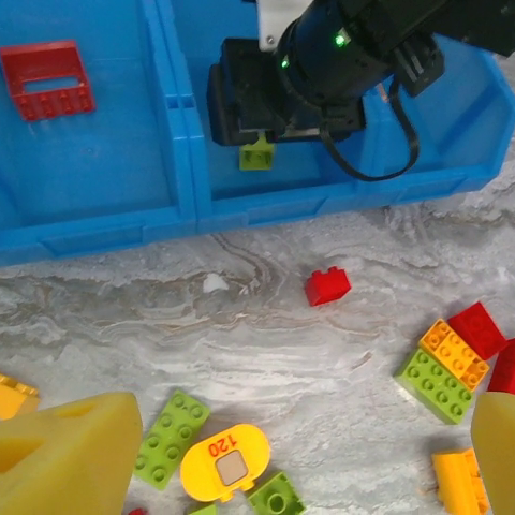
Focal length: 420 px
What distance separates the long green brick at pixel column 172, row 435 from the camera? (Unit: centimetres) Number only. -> 31.0
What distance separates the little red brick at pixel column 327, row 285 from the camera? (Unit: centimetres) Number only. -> 36.2
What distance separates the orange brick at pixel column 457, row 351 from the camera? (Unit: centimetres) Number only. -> 37.9
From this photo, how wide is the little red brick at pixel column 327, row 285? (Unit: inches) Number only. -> 1.6
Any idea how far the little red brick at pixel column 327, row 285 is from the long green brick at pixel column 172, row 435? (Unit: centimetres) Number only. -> 16.8
